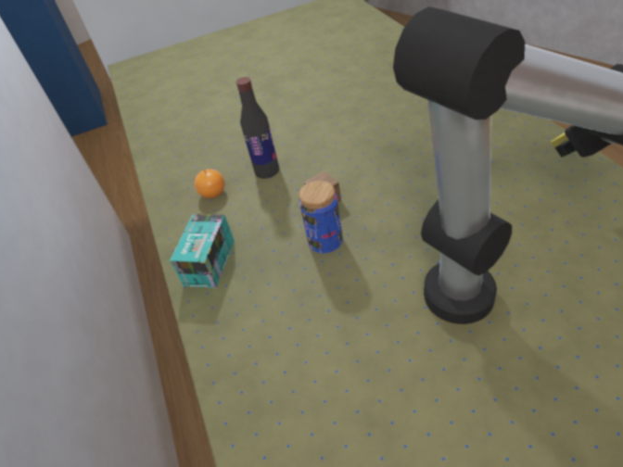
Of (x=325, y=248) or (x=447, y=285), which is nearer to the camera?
(x=447, y=285)

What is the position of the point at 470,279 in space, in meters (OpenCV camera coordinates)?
(0.242, 0.070, 0.745)

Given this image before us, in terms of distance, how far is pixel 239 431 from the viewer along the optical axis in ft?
2.370

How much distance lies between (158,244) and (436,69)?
2.405 feet

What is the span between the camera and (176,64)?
1.625 m

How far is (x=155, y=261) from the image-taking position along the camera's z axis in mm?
2058

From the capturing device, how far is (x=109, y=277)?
1545 mm

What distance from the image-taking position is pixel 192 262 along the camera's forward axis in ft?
2.876

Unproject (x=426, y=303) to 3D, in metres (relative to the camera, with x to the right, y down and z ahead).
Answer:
(0.193, 0.117, 0.819)

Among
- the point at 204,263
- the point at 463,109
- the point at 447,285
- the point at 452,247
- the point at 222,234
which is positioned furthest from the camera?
the point at 222,234

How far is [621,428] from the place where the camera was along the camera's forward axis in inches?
25.51

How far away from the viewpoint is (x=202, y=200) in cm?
110.9

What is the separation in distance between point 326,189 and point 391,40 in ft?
2.844

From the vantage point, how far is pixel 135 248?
2.131 meters

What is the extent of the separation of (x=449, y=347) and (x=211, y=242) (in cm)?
45.0

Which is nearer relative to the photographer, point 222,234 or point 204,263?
point 204,263

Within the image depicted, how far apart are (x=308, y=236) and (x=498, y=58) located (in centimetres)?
53.1
